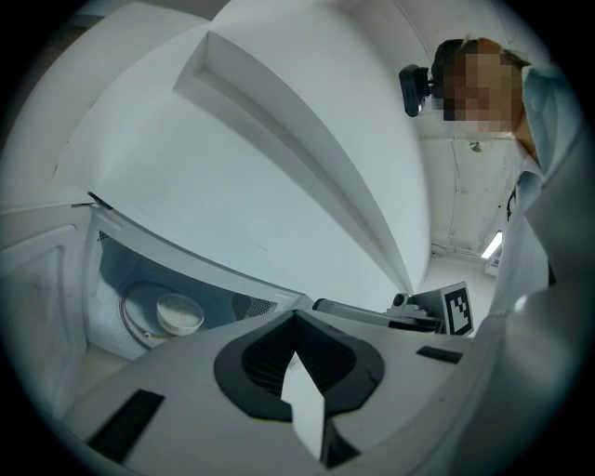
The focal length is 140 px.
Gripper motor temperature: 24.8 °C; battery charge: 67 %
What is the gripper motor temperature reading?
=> 24.8 °C
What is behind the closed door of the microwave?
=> The microwave door is actually open, and there is a bowl inside.
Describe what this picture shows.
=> A fisheye view from a gripper shows an open microwave with a bowl inside, a white wall, and a person with a blurred face at the right.
how far is point (378, 190) from the white bowl at (178, 314) in real life
=> 0.834 m.
From where this photo was taken, how far away is the white bowl at (178, 314)?
=> 0.206 m.
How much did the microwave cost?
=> Can't tell from the photo
